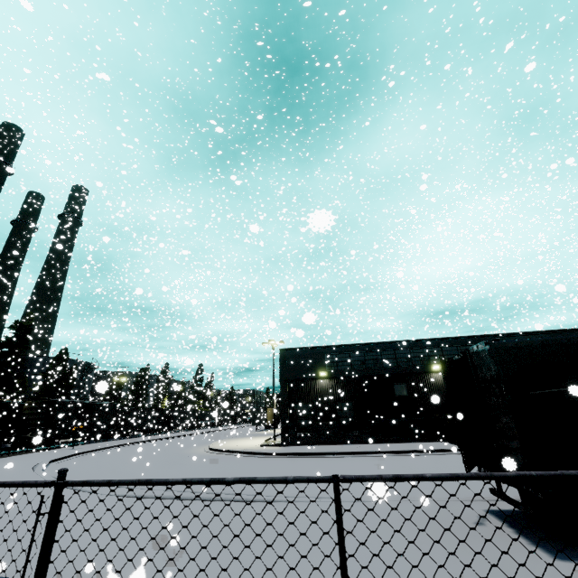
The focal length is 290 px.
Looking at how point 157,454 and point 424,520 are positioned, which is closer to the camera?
point 424,520

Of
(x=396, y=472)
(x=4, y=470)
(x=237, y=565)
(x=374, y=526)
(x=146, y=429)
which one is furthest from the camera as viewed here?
(x=146, y=429)

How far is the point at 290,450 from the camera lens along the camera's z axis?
20656 millimetres

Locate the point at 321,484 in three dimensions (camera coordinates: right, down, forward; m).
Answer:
(1.28, 7.83, 11.58)

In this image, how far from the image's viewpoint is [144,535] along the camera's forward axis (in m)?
6.44

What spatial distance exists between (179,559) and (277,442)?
20702mm

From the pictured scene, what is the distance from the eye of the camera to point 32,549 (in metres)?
5.95

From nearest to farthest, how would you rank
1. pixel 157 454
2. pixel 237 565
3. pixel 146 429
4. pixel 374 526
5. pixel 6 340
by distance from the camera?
1. pixel 237 565
2. pixel 374 526
3. pixel 157 454
4. pixel 6 340
5. pixel 146 429

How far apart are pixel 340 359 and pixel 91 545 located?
21.5 metres

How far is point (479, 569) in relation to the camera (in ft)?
14.9

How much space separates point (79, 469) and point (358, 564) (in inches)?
822

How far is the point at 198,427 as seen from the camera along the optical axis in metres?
67.1

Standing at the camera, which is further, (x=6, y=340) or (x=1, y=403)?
(x=6, y=340)

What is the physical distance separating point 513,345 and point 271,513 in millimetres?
7112

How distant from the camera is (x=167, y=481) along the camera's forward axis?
2012 millimetres

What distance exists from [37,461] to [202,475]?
52.3ft

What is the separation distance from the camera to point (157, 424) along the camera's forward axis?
168 ft

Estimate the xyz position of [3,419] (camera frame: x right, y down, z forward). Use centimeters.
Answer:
(-3024, 1381, 3058)

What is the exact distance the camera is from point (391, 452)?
18406mm

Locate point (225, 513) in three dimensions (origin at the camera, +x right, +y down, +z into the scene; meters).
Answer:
(-1.70, 5.98, 7.70)

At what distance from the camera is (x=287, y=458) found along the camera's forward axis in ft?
62.0

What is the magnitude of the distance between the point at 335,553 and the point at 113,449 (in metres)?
34.1

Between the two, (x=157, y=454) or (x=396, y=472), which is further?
(x=157, y=454)
